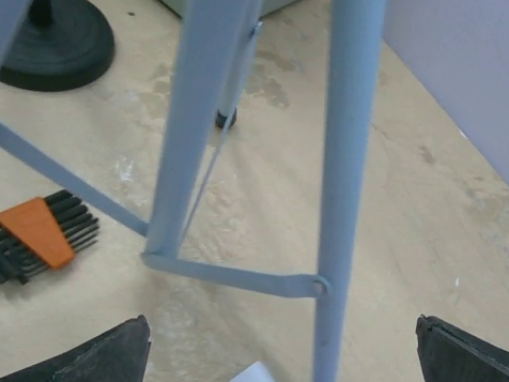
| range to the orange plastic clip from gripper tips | 21.6 cm |
